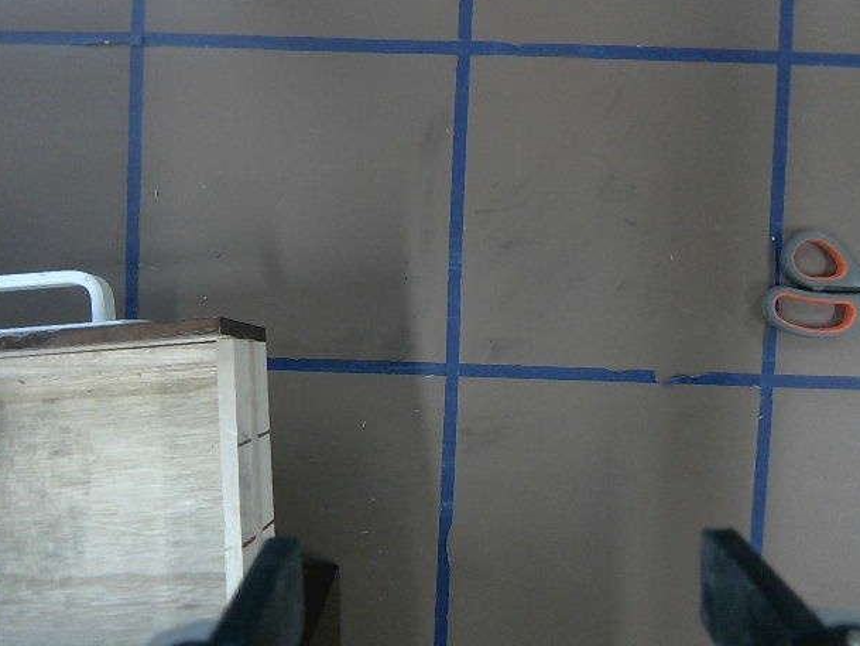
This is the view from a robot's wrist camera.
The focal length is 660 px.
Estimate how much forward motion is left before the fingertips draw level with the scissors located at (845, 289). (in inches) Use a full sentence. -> The remaining forward travel before the fingers are even with the scissors located at (845, 289) is 13.4 in.
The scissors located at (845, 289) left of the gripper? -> no
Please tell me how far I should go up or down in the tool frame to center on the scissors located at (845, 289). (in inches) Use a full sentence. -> To line the gripper up with the scissors located at (845, 289) in its own frame, it must move 1.5 in up.
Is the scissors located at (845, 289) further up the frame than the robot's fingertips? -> Yes.
